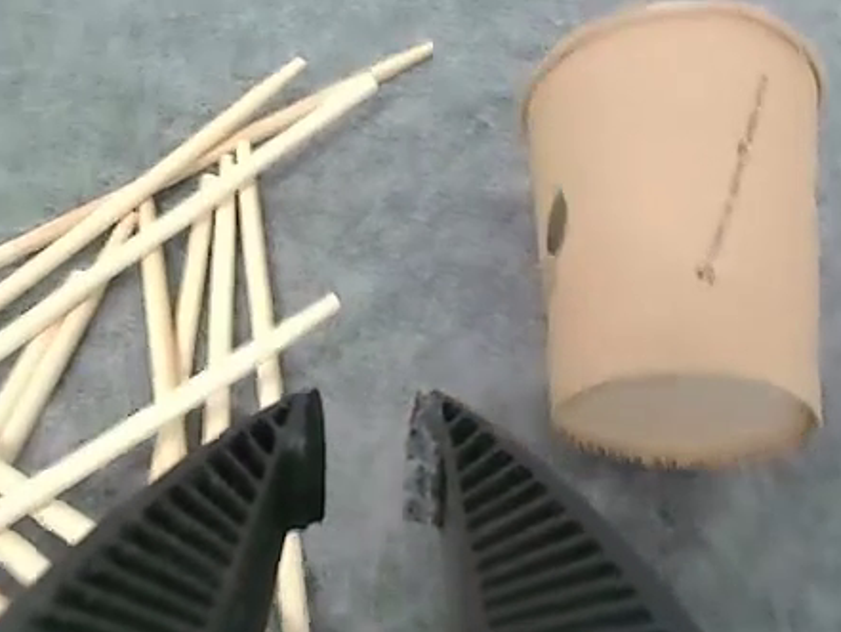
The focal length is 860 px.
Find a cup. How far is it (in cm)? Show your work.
Pixel: (687, 228)
Endpoints: (673, 0), (673, 464)
Size in pixels = 464 - 0 = 464 px
Actual size ≈ 9.8 cm
Depth = focal length * actual size / size in pixels = 860 * 9.8 / 464 = 18.2 cm
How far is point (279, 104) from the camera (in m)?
0.268
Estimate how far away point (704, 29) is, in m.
0.180
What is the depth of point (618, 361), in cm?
16.2
